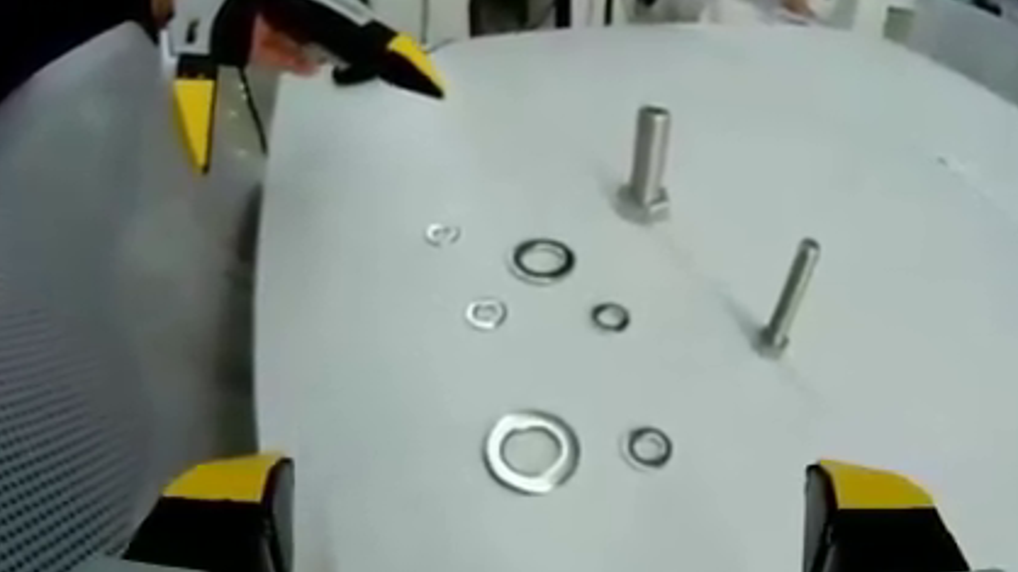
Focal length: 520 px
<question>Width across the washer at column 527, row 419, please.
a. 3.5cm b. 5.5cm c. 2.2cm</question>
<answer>a</answer>
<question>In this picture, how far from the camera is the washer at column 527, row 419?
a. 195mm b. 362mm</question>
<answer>a</answer>
